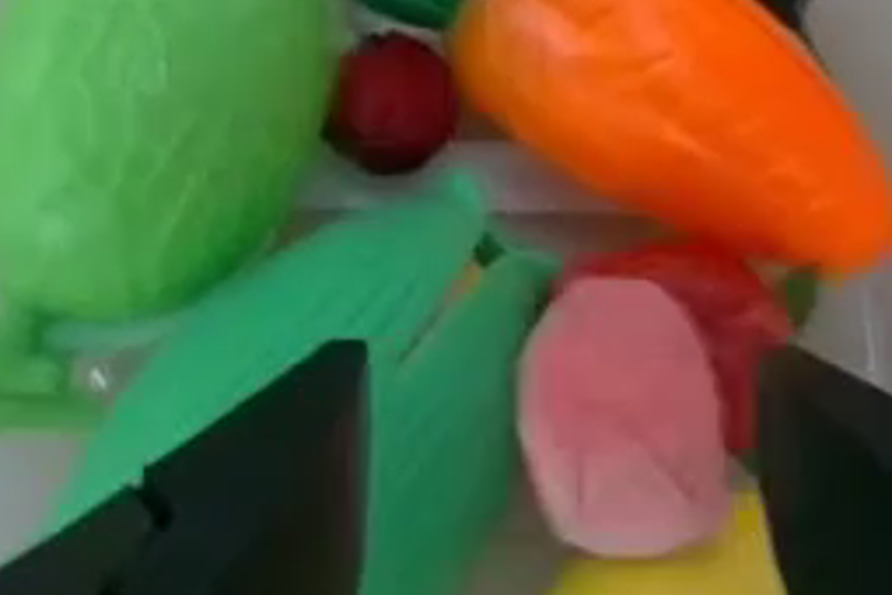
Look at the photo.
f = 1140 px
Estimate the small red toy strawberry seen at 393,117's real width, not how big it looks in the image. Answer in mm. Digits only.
20
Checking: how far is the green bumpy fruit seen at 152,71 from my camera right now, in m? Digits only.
0.174
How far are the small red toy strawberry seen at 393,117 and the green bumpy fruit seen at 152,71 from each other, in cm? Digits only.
3.9
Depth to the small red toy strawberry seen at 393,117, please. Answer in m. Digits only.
0.186
